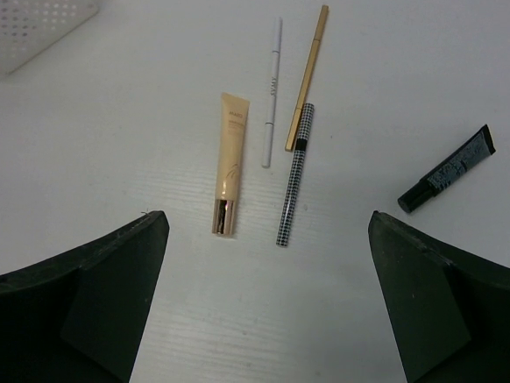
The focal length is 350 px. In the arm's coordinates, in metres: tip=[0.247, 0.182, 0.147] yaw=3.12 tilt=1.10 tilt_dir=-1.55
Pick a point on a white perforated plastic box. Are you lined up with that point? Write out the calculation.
White perforated plastic box: at (28, 7)
Spot straight below the gripper: (283, 237)
Error right in the picture ≈ -0.230 m
Error up in the picture ≈ 0.206 m
Picture right, in the arm's axes = (cos(yaw), sin(yaw)) = (cos(3.12), sin(3.12)) = (-1.000, 0.022)
Picture up, in the arm's axes = (-sin(yaw), cos(yaw)) = (-0.022, -1.000)
Move = error right × picture right + error up × picture up = -0.230 × (-1.000, 0.022) + 0.206 × (-0.022, -1.000) = (0.225, -0.211) m
Target = tip + move = (0.247, 0.182) + (0.225, -0.211) = (0.472, -0.029) m
Length of the move = √(0.225² + (-0.211)²) = 0.308 m
Lined up (within 0.02 m)? 0.308 ≥ 0.02, so no
